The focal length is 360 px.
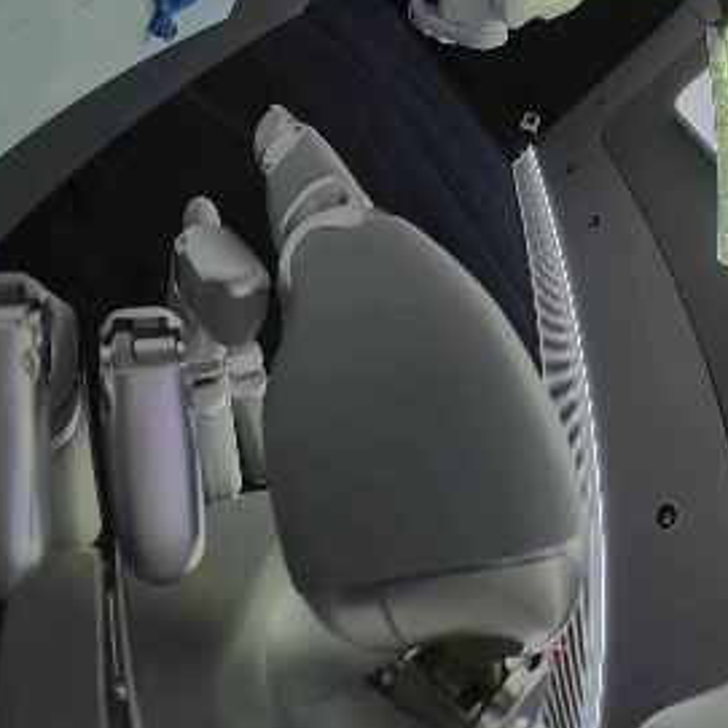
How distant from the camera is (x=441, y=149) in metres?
1.89

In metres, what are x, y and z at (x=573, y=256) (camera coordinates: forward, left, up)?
(2.410, -1.559, 0.557)

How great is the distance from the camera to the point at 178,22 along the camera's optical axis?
249mm

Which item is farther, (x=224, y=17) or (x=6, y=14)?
(x=224, y=17)

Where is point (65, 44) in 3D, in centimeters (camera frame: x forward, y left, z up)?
(13.6, 18.6, 15.7)

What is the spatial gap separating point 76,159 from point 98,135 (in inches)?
1.22

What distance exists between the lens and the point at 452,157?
1987 mm

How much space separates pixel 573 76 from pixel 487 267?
2078 millimetres

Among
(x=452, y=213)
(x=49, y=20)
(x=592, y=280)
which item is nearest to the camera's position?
(x=49, y=20)

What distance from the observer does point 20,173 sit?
179 mm

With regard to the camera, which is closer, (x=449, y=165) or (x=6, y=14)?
(x=6, y=14)

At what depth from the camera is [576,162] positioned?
259.7 centimetres

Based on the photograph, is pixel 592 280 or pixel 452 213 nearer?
pixel 452 213

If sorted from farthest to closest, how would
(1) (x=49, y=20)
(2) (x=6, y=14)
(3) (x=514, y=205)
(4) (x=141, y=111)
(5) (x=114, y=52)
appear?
(3) (x=514, y=205) → (4) (x=141, y=111) → (5) (x=114, y=52) → (1) (x=49, y=20) → (2) (x=6, y=14)

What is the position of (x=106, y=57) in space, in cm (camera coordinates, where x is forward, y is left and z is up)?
(18.5, 19.5, 18.4)

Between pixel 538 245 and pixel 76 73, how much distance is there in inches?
119.39

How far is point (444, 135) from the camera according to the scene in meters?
1.98

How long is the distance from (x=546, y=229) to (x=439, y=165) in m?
1.39

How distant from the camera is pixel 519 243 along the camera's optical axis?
2.59 metres

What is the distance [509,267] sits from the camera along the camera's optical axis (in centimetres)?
222.6

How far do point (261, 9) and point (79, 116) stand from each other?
0.39 meters

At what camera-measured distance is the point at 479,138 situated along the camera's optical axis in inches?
99.92

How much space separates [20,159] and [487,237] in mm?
2177
